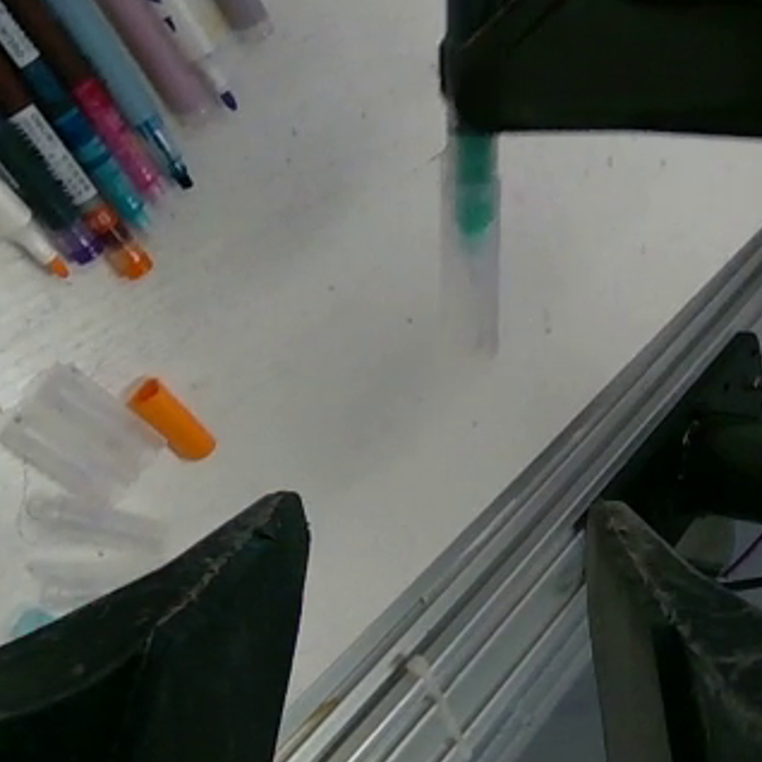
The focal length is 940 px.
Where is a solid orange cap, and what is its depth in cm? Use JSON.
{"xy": [192, 442], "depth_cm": 31.4}
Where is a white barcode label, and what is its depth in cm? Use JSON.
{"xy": [32, 123], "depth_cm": 26.4}
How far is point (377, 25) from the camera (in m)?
0.36
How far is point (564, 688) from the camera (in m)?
0.51
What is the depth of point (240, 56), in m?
0.32
